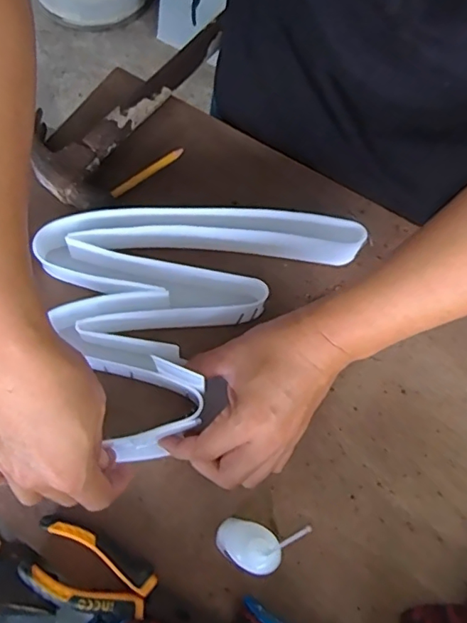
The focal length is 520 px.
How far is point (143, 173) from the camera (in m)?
0.50
